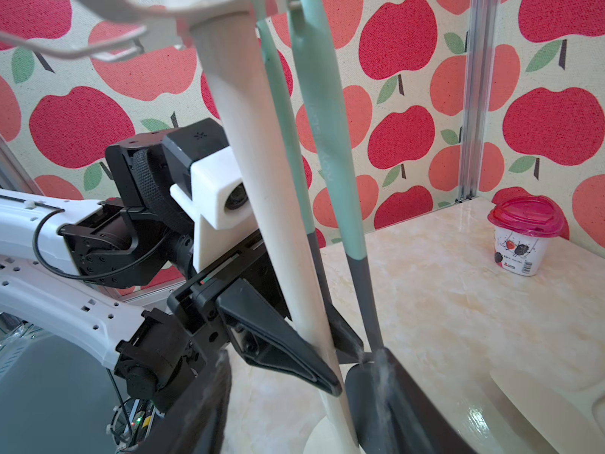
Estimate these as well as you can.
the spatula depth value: 29.8 centimetres
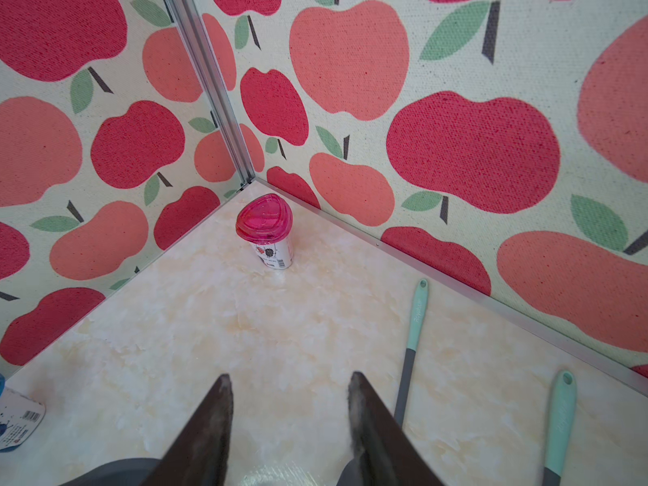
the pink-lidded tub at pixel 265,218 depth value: 44.3 centimetres
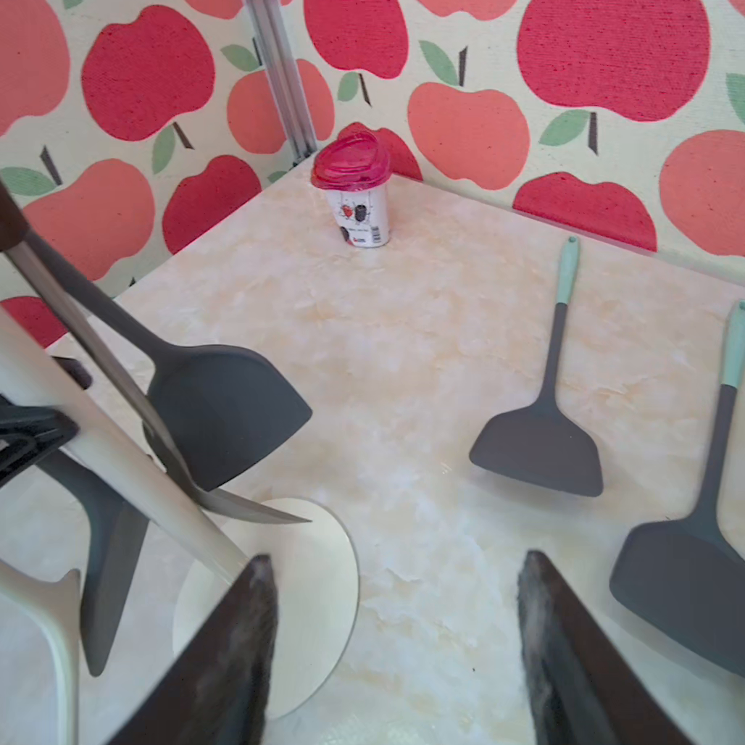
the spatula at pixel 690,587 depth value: 30.2 centimetres
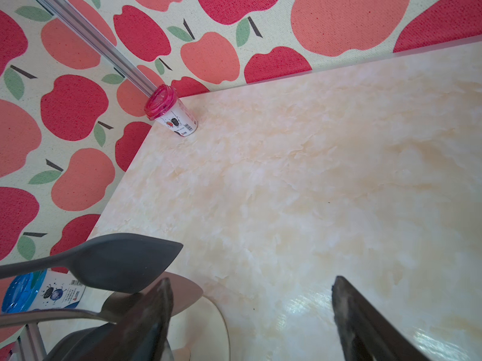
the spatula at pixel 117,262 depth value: 18.2 centimetres
